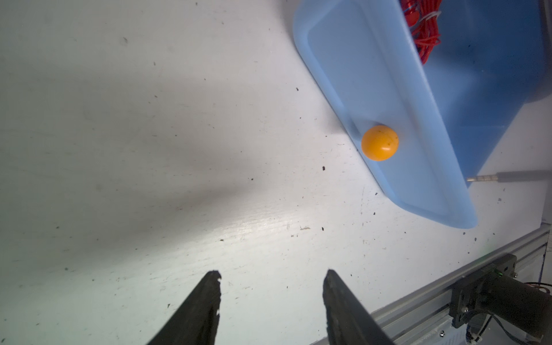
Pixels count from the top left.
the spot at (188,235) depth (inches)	5.2
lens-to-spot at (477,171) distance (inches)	7.1
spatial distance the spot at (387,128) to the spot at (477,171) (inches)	4.9
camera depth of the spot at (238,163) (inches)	5.5
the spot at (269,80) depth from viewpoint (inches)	5.5
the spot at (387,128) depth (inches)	5.2
